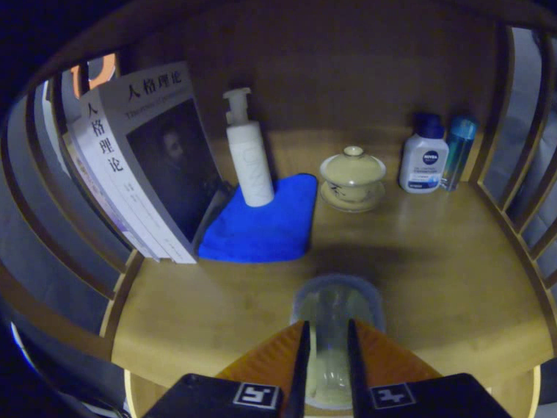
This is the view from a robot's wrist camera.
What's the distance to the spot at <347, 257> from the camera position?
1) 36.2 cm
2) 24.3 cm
2) 24.3 cm
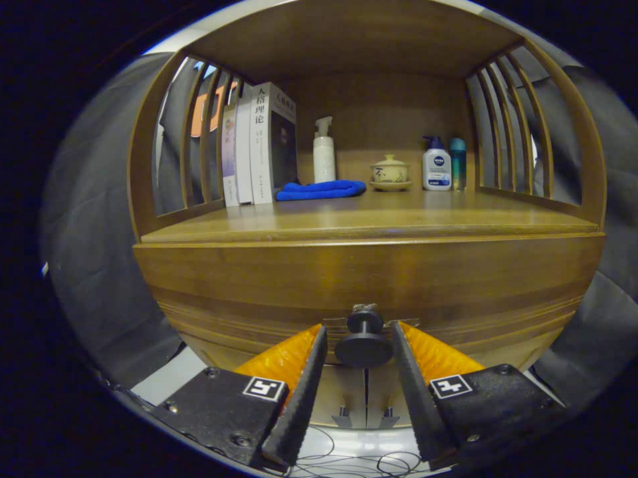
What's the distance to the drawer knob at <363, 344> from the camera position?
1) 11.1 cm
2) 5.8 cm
1) 11.1 cm
